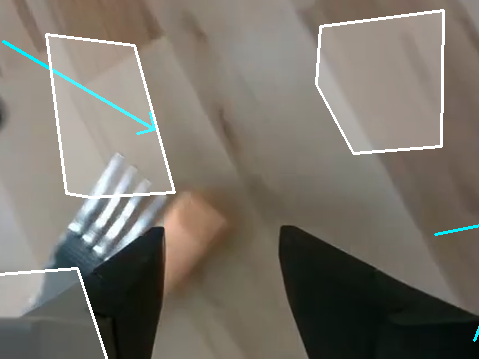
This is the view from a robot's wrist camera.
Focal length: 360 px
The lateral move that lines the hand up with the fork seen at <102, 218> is 0.046 metres to the left.
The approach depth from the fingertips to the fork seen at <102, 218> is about 0.031 metres.
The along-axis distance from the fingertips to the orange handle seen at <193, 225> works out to 0.012 metres.
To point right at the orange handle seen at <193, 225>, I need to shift 0.010 metres to the left and 0.000 metres up.
